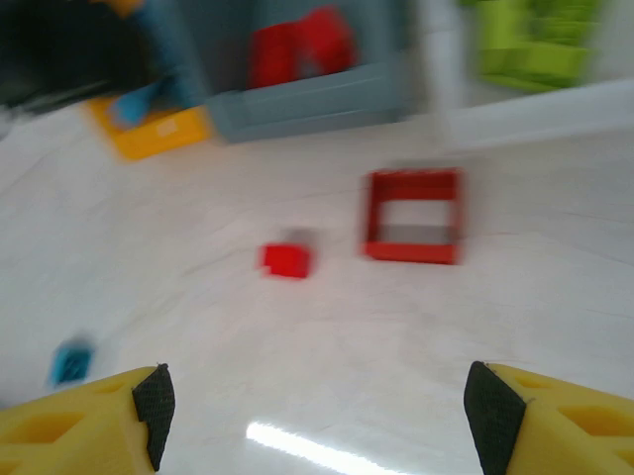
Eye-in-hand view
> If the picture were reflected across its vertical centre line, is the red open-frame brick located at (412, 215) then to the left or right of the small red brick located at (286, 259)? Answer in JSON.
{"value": "left"}
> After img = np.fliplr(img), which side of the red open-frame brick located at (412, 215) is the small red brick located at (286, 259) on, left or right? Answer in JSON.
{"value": "right"}
